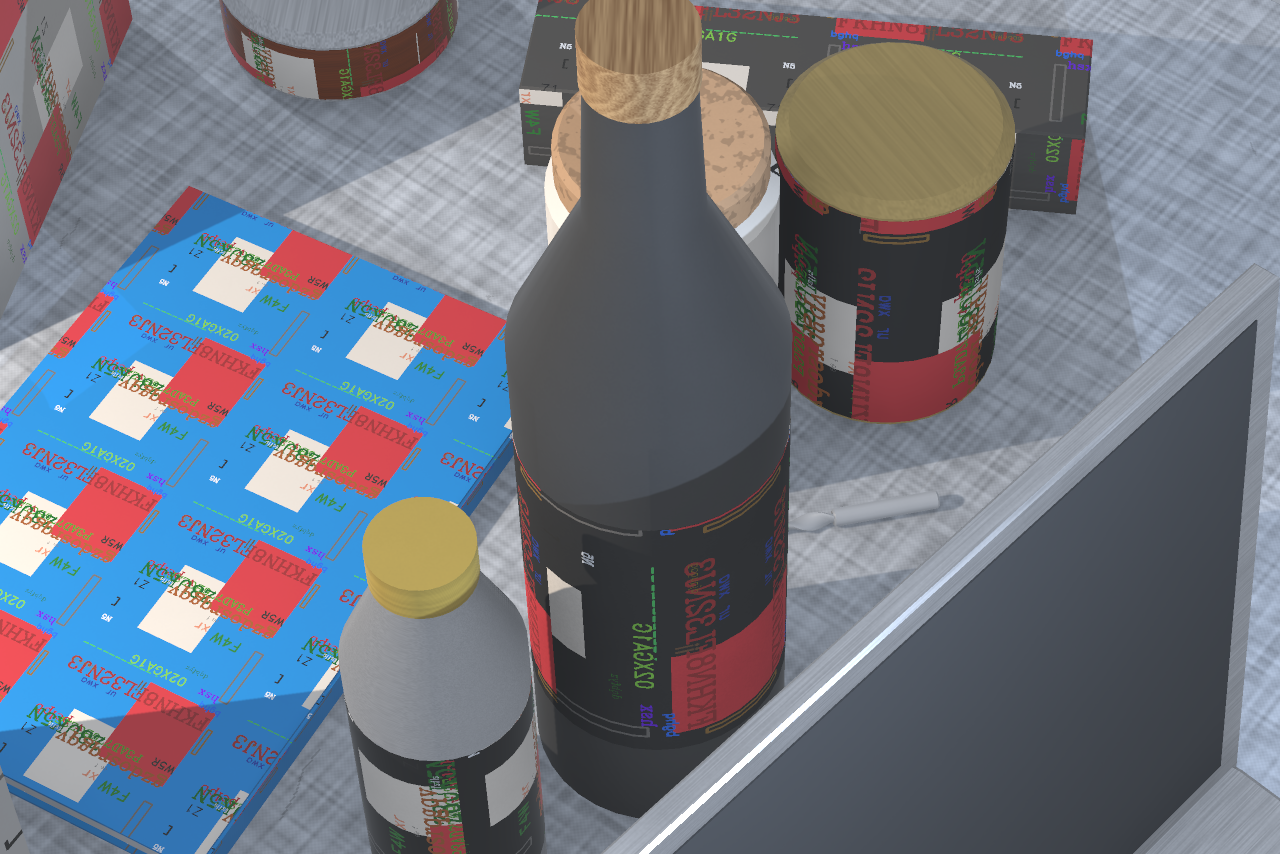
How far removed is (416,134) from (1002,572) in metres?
0.430

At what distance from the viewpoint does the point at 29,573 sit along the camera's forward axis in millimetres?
1043

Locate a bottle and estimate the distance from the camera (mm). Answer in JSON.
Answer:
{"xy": [648, 434], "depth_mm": 846}

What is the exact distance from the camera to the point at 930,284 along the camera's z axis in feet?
3.366

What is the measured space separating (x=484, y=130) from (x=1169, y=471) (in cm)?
39.6

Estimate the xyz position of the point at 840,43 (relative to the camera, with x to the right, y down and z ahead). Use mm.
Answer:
(69, -132, 1135)

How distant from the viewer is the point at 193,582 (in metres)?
1.040

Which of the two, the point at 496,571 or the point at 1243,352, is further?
the point at 496,571

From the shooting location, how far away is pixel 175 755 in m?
1.001

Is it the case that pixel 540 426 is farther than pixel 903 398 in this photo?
No

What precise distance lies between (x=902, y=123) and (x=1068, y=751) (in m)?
0.226

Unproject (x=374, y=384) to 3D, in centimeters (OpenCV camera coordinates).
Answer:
(-8.7, -1.4, 108.6)

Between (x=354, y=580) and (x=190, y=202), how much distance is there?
0.171 m

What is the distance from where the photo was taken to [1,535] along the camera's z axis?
1053mm

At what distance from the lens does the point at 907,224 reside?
3.284 ft

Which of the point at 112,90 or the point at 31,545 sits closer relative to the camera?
the point at 31,545

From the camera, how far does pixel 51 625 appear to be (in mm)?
1031

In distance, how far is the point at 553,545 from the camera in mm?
902
